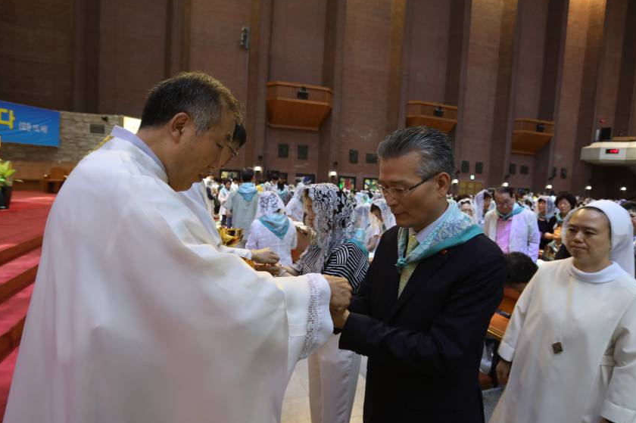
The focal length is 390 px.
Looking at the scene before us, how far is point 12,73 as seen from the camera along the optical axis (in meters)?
14.8

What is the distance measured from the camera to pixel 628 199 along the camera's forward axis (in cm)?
2613

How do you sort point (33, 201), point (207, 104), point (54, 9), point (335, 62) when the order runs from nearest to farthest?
point (207, 104) → point (33, 201) → point (54, 9) → point (335, 62)

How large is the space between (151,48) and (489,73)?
1893cm

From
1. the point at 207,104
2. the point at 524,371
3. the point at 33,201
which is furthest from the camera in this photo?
the point at 33,201

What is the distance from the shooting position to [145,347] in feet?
3.46

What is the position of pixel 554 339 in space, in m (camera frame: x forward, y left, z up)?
(2.14, -1.25, -0.68)

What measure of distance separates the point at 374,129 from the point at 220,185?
394 inches

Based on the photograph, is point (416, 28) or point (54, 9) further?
point (416, 28)

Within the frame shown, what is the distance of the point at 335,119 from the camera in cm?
2058

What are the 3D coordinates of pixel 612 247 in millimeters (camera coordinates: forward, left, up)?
(2139, -1542, -186)

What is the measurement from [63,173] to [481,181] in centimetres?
2188

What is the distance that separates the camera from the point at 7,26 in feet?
47.7

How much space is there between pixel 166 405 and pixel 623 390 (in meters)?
2.00

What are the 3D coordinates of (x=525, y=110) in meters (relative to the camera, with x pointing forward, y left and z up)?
(25.64, -13.09, 6.39)

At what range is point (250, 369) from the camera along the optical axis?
3.65 ft

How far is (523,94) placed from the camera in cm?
2552

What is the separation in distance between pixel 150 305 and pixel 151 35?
2020 cm

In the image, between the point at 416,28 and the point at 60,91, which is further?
the point at 416,28

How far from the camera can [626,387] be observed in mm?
1867

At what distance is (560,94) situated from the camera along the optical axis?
2584 cm

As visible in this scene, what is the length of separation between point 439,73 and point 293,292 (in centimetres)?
2478

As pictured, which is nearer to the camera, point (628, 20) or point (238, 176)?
point (238, 176)
